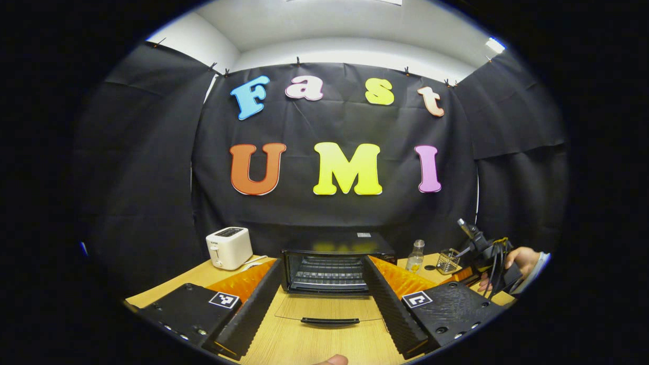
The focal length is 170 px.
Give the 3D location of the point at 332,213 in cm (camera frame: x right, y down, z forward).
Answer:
(3.7, 16.1, 75.3)

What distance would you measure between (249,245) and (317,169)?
0.51 metres

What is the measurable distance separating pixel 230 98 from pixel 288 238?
3.213 feet

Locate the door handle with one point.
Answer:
(329, 321)

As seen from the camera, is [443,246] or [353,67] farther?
[353,67]

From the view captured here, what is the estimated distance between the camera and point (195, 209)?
70.8 centimetres

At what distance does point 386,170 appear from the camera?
76.4cm

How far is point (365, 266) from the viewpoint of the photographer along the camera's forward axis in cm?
13.1

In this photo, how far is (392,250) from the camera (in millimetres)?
391

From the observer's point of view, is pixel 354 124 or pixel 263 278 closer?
pixel 263 278

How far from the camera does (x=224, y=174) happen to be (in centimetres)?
75.8

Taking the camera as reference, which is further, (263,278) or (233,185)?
(233,185)

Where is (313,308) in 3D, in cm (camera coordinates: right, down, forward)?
(-3.2, 39.7, 34.1)

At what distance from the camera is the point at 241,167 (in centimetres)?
77.0

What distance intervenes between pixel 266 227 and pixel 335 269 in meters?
0.40

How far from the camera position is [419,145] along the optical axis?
0.76 meters

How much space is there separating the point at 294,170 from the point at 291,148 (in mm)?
124

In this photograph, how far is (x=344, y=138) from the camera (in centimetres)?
79.4
